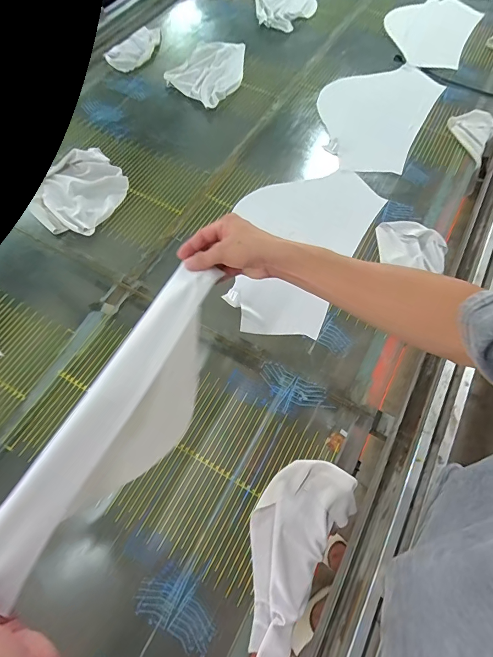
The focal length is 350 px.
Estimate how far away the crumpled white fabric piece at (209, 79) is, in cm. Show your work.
Edge pixels: (163, 75), (243, 75)
Physical span ≈ 23.3 cm
Span in the image = 243 − 163 = 80 px
Distance = focal length × physical span / span in the image = 350 × 23.3 / 80 = 101.9 cm
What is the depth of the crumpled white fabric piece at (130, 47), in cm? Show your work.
Edge pixels: (108, 65), (160, 29)
Physical span ≈ 18.9 cm
Span in the image = √((160 − 108)² + (65 − 29)²) = 63 px
Distance = focal length × physical span / span in the image = 350 × 18.9 / 63 = 105.0 cm
